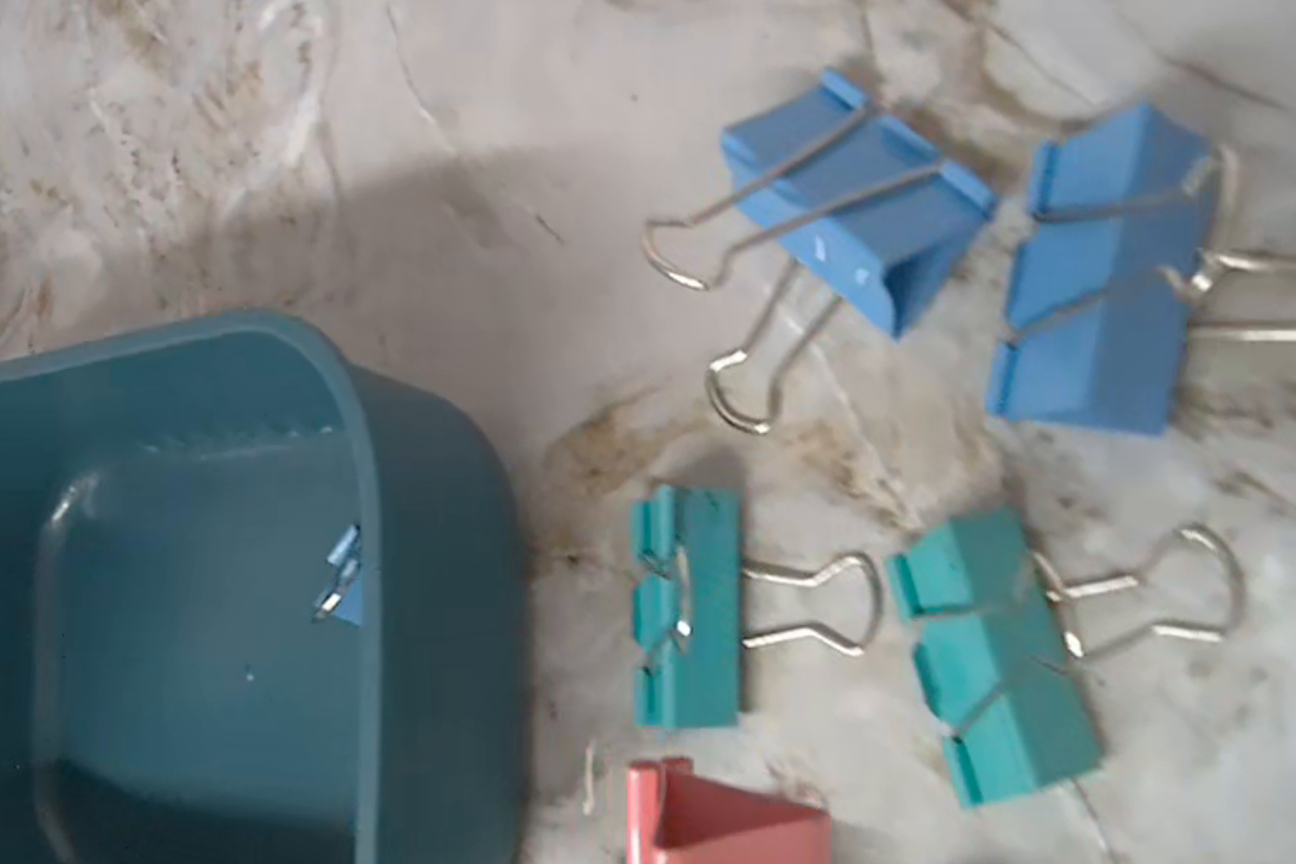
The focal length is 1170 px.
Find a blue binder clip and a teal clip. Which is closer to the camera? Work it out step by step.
Blue binder clip: pixel (856, 193), depth ≈ 23.3 cm
Teal clip: pixel (693, 561), depth ≈ 25.8 cm
Comparison: 23.3 < 25.8
Closer: blue binder clip
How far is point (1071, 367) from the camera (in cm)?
20.7
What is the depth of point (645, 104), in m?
0.29
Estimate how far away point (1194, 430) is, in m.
0.22
